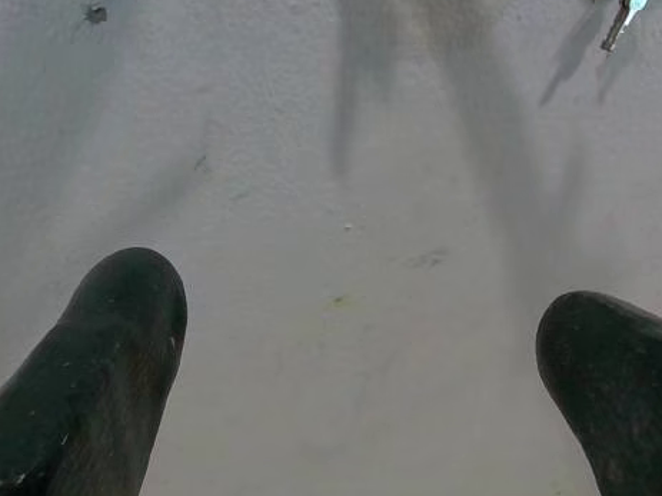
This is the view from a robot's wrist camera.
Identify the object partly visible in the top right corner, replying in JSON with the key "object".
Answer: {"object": "small metallic key-like item with a teal part"}
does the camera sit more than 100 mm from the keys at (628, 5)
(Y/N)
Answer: Y.
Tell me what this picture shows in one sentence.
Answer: Two dark, rounded gripper fingers reach in from the lower corners over a mostly empty pale grey surface, with a small key-like item partly visible at the top right edge.
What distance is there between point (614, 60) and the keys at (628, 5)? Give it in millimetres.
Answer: 42 mm.
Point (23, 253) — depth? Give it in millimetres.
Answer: 289 mm.
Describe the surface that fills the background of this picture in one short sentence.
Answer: It is a plain, pale grey surface with a few scuffs, specks and soft shadows.
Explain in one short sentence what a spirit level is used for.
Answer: A spirit level is used to check whether a surface is perfectly horizontal or vertical.
